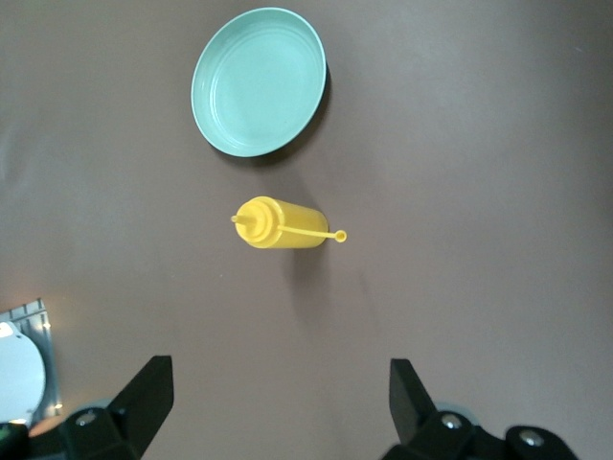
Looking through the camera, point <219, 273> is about 0.514 m away.
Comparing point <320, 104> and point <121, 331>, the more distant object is point <121, 331>.
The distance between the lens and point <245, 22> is 0.498 m.
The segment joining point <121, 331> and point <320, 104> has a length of 0.452 m.
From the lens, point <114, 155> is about 0.599 m away.
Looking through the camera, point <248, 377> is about 0.488 m away.
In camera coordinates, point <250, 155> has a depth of 0.476 m.
